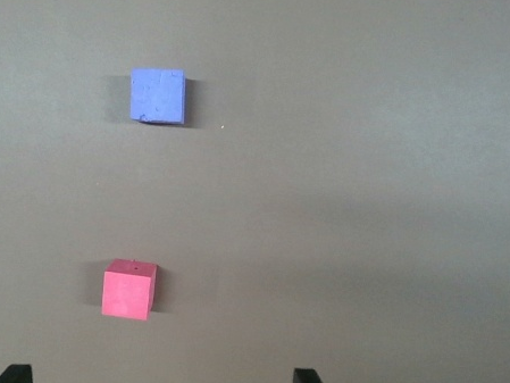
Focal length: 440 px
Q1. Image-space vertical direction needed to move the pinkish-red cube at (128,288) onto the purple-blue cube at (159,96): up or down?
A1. Up

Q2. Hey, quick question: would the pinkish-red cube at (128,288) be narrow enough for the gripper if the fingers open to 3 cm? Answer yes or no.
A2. No

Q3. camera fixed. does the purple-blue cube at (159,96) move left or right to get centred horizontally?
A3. Right

